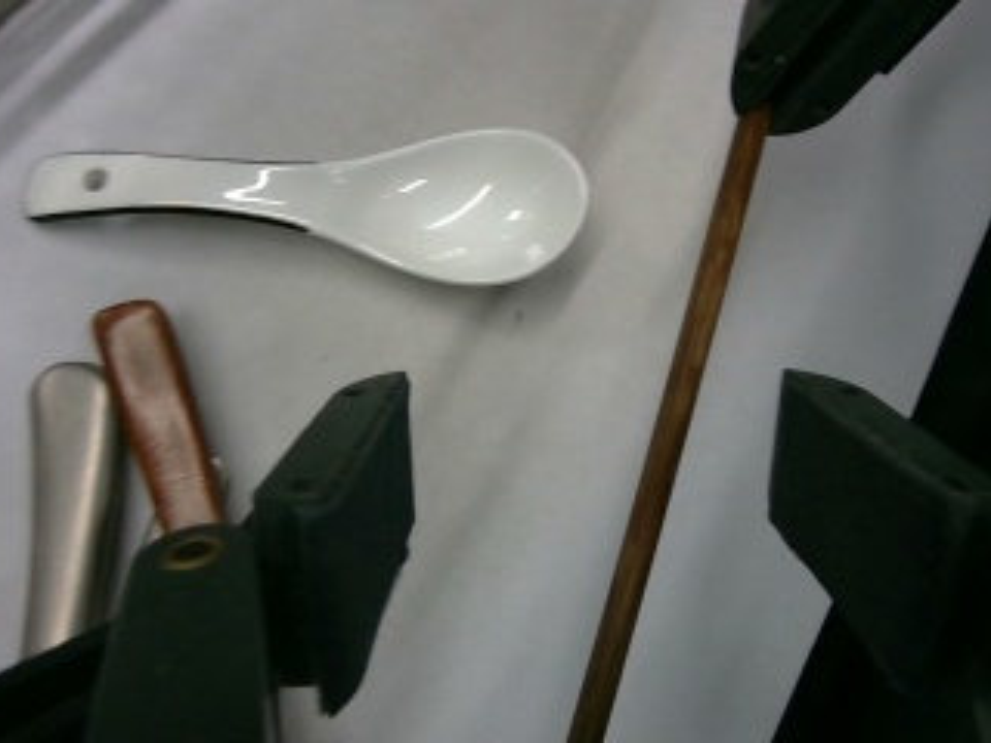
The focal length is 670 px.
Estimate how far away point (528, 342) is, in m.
0.177
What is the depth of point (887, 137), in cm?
21.7
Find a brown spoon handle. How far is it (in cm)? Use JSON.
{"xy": [153, 404], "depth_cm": 14.7}
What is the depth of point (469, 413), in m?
0.170
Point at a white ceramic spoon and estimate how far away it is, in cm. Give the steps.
Pixel: (391, 193)
Opposite edges: (26, 205), (586, 205)
Apparent size = 586 - 26 = 560 px
Real size ≈ 13.3 cm
Depth = focal length · real size / apparent size = 670 · 13.3 / 560 = 15.9 cm
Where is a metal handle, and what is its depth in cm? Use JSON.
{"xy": [66, 478], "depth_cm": 14.4}
